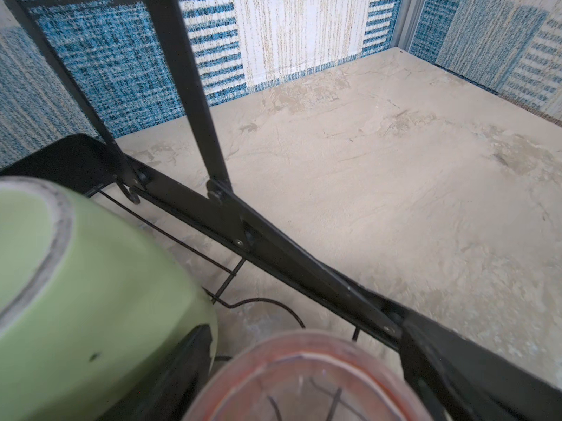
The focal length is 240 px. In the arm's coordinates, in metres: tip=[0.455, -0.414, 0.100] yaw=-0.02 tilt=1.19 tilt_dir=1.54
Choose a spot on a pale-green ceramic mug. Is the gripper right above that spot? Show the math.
Pale-green ceramic mug: pixel (71, 292)
Going straight down, the gripper lands at: (301, 371)
Gap right in the picture ~ -0.058 m
Gap up in the picture ~ -0.003 m
Picture right, in the arm's axes = (cos(yaw), sin(yaw)) = (cos(-0.02), sin(-0.02)) = (1.000, -0.020)
Picture up, in the arm's axes = (-sin(yaw), cos(yaw)) = (0.020, 1.000)
Move = gap right * picture right + gap up * picture up = -0.058 * (1.000, -0.020) + (-0.003) * (0.020, 1.000) = (-0.058, -0.002) m
Target = tip + move = (0.455, -0.414) + (-0.058, -0.002) = (0.397, -0.416) m
Distance to move = sqrt((-0.058)**2 + (-0.002)**2) = 0.058 m
Lined up (within 0.02 m)? 0.058 >= 0.02, so no
